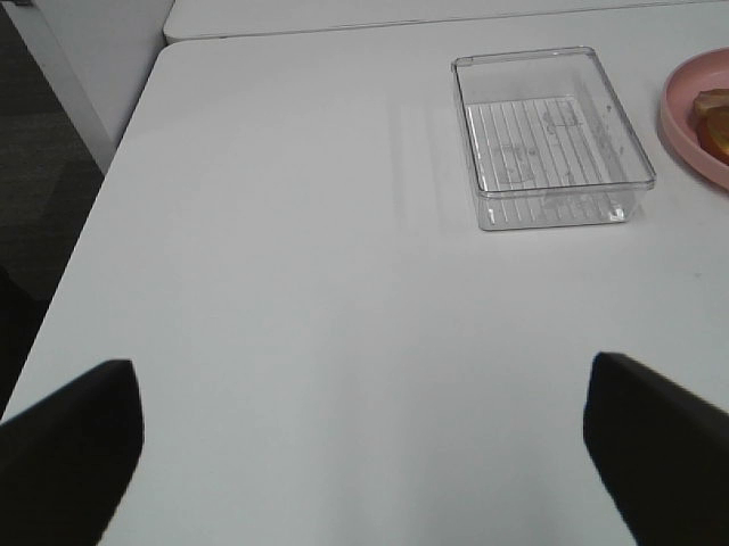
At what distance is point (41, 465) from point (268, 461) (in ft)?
0.950

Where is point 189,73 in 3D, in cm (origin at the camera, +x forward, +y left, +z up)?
(65.3, 19.9, 20.2)

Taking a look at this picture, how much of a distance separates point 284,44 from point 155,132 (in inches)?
7.69

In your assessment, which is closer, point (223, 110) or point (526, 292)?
point (526, 292)

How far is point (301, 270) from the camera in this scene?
1.488 ft

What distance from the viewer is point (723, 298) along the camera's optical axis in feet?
1.343

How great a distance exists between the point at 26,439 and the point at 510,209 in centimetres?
40.4

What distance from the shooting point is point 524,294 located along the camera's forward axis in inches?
16.69

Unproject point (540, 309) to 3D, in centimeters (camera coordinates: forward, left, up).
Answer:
(41.4, -13.1, -4.6)

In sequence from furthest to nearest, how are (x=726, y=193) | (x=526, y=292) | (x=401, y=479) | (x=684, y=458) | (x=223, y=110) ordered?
1. (x=223, y=110)
2. (x=726, y=193)
3. (x=526, y=292)
4. (x=401, y=479)
5. (x=684, y=458)

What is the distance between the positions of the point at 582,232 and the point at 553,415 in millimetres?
164

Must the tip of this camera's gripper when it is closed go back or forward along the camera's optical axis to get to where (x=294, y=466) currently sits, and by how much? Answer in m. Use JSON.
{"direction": "forward", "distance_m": 0.232}

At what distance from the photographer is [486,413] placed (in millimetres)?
365

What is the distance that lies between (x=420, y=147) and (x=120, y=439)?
462 mm

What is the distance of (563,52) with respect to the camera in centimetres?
53.8

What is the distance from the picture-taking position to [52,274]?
144.4 centimetres

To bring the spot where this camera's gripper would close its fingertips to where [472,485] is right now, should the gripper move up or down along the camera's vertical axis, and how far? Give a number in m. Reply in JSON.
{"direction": "down", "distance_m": 0.110}

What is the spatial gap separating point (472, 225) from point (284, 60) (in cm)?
32.6

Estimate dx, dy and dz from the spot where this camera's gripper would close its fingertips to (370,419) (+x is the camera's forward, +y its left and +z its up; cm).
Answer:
(24.8, -0.6, -8.0)

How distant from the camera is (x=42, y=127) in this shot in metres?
1.844

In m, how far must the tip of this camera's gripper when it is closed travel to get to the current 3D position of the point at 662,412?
0.057

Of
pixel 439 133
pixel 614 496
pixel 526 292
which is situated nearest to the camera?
pixel 614 496

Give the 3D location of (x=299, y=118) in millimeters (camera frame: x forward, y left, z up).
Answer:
(582, 65, 134)

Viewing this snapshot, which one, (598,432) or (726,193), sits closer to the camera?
(598,432)

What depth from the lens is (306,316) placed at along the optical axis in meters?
0.424

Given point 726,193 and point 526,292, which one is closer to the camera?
point 526,292

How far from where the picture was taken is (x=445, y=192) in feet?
1.635
